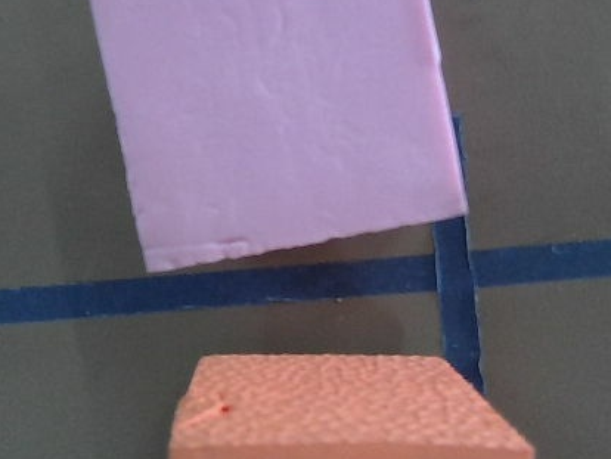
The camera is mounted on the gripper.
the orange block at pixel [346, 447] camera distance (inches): 4
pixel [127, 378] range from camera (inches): 7
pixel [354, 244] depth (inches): 7
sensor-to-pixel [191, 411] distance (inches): 5
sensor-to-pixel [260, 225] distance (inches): 5
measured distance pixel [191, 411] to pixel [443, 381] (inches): 2
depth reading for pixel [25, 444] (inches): 8
